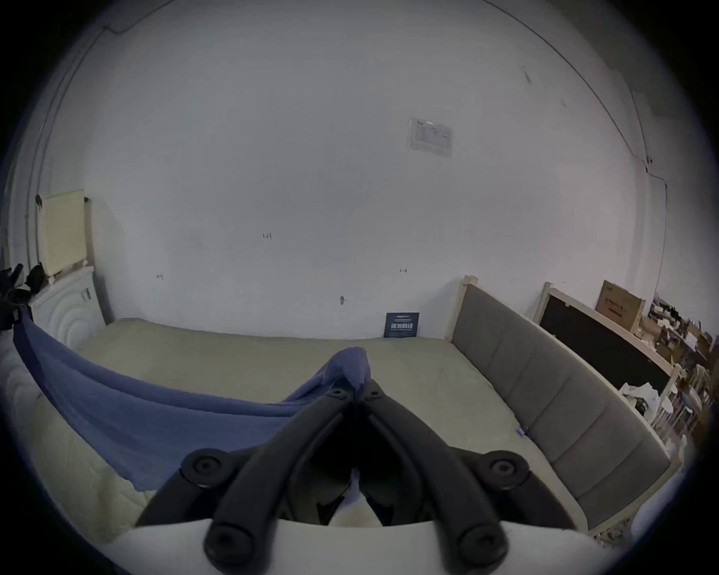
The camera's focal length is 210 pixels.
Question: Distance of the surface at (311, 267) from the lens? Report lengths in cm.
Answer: 89.0

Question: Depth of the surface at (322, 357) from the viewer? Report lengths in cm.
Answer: 83.6

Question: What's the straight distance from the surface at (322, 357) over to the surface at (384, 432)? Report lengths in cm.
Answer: 82.2

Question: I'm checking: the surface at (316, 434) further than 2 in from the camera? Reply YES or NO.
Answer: YES

